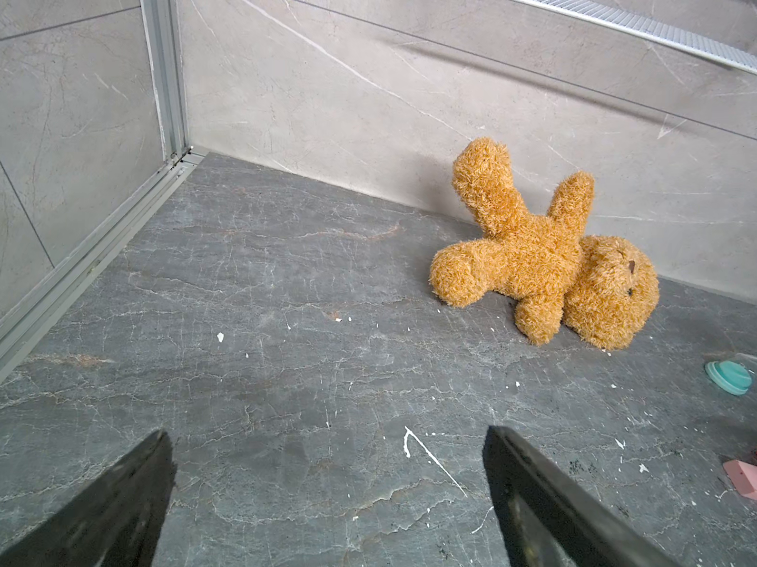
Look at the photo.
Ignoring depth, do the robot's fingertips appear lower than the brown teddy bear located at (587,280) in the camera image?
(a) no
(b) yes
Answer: (b) yes
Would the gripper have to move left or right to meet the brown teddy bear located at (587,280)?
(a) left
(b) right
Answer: (b) right
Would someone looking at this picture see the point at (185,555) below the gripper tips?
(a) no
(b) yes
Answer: (b) yes
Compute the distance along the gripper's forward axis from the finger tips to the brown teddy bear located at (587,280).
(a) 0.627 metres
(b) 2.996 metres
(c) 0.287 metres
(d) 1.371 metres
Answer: (c) 0.287 metres
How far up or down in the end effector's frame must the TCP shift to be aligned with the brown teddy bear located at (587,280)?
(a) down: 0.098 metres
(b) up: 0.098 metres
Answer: (a) down: 0.098 metres
